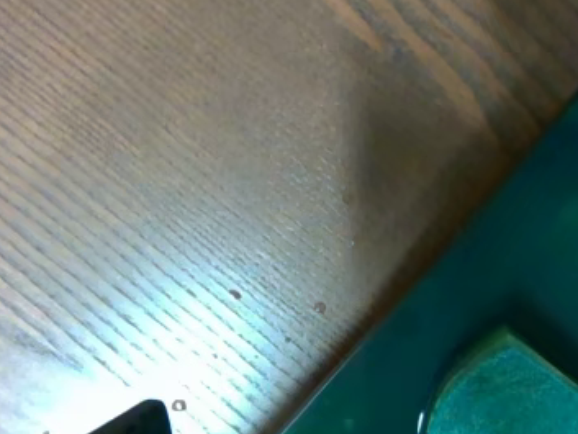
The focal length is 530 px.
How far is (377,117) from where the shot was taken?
222mm

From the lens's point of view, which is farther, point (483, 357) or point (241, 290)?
point (241, 290)

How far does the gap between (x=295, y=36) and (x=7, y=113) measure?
0.119 metres

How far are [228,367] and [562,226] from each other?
15.6cm

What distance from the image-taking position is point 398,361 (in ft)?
0.727

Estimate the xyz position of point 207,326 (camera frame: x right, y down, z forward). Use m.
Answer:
(-0.033, 0.046, 0.230)

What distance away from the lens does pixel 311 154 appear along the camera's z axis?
22.5cm

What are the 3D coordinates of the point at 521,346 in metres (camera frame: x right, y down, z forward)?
(0.090, 0.050, 0.193)

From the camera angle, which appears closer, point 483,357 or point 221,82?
point 483,357

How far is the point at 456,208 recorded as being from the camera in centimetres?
22.0

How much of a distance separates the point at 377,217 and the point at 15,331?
15.7 cm

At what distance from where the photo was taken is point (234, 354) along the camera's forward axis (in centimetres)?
22.9

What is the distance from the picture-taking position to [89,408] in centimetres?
23.5

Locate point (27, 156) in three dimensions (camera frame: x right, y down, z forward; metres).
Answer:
(-0.104, -0.024, 0.235)

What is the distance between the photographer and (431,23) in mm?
220

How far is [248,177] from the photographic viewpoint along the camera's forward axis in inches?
8.96

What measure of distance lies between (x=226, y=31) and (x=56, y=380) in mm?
161

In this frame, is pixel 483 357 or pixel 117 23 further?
pixel 117 23

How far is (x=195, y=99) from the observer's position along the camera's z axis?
9.00 inches

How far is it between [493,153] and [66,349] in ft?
0.648

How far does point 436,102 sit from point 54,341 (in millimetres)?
188
